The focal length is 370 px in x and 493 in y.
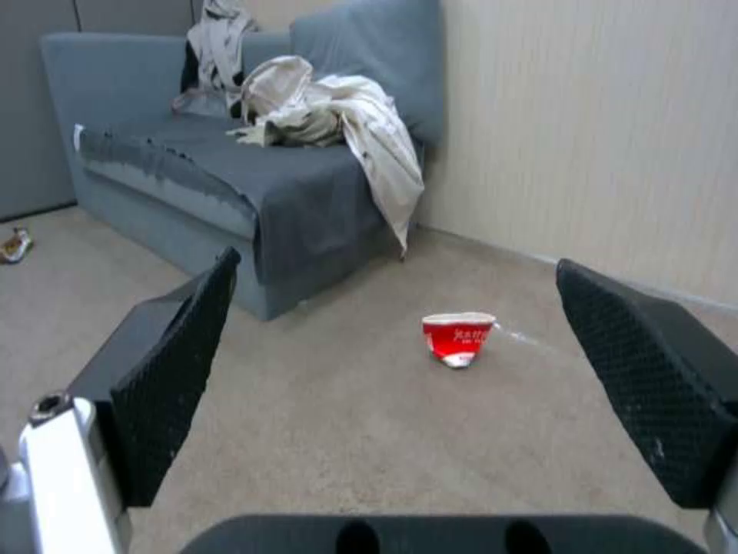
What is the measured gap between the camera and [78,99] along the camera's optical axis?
1.548 metres

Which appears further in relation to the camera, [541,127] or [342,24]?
[342,24]

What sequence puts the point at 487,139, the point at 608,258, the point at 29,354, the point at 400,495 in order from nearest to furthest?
1. the point at 400,495
2. the point at 29,354
3. the point at 608,258
4. the point at 487,139

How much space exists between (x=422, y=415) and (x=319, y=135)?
28.38 inches

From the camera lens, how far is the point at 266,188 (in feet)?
2.781

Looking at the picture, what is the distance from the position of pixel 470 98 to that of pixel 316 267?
0.690 meters

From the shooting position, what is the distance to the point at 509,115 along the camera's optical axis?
1.204 m

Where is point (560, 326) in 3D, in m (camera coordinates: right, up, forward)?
(0.481, -0.089, 0.938)

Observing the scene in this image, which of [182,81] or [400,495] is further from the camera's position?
[182,81]

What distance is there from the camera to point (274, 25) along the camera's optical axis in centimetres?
171.4

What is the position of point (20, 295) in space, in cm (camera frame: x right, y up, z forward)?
(-104.7, -3.6, 111.8)

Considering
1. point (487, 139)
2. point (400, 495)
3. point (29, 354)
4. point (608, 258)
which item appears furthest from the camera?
point (487, 139)

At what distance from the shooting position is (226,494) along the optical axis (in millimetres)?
584

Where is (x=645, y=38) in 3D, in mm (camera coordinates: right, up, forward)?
(718, 469, 961)

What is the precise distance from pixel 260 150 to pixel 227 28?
0.870m

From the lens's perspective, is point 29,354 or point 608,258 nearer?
point 29,354

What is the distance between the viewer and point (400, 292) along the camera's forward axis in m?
1.088

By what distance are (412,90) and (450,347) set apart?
0.711 metres

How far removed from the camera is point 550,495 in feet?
1.875

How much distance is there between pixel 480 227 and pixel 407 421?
803 mm

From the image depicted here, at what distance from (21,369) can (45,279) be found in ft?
1.537

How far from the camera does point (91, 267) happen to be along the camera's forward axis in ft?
4.139

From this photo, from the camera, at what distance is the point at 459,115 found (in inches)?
51.15
